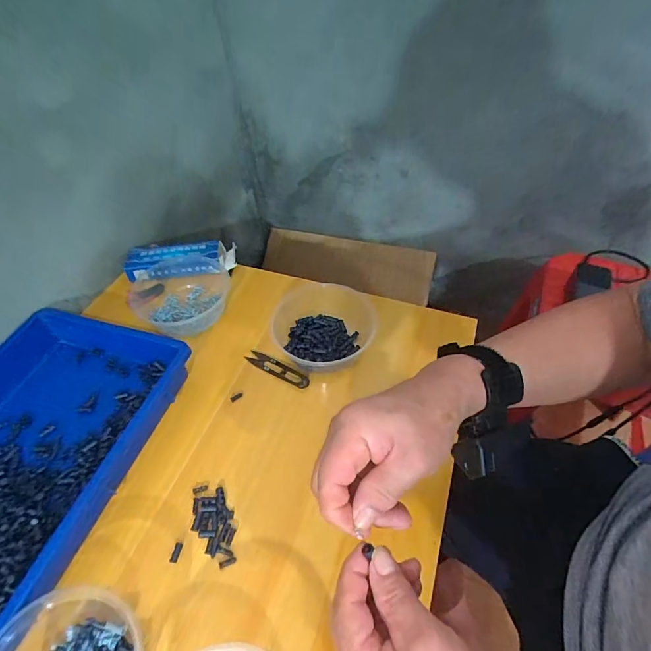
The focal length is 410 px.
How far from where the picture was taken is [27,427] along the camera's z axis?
506 millimetres

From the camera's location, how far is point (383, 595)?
25.1 cm

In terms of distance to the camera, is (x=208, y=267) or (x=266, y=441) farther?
(x=208, y=267)

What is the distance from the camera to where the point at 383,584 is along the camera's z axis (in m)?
0.254

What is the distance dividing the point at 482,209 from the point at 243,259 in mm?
599

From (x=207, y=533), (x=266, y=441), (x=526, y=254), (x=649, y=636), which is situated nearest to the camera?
(x=649, y=636)

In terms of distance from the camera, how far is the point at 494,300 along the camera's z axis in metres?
1.069

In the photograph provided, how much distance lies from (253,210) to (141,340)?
642mm

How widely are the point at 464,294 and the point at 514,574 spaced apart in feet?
2.438

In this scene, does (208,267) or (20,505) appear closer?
(20,505)

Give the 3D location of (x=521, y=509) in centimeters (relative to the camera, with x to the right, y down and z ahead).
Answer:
(22.1, 20.8, 45.8)

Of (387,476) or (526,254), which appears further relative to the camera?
(526,254)

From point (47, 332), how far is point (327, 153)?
2.106 ft

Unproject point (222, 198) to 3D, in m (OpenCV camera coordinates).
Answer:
(-0.261, -0.321, 1.026)

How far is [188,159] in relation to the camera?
91.6cm

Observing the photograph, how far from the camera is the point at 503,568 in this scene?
17.75 inches

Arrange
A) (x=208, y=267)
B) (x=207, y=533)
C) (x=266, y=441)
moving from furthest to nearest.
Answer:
(x=208, y=267), (x=266, y=441), (x=207, y=533)

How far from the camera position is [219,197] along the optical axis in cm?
102.1

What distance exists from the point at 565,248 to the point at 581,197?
0.444ft

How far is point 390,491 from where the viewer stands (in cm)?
26.5

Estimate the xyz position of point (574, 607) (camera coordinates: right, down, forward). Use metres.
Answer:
(0.210, 0.238, 0.341)

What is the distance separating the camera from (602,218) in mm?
835
